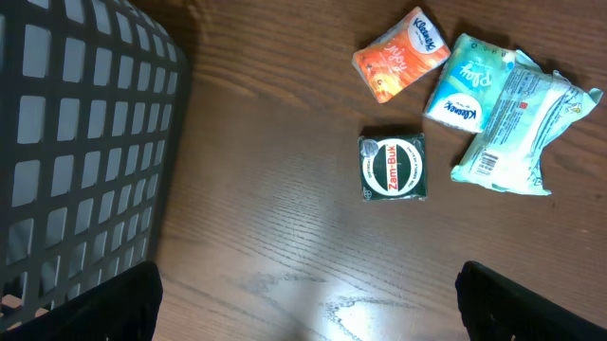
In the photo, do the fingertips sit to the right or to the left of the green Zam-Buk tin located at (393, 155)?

Left

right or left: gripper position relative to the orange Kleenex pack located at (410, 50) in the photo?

Left

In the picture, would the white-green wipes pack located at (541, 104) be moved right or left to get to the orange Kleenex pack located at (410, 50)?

Left

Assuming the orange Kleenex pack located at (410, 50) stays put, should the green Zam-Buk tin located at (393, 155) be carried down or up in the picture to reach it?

Up

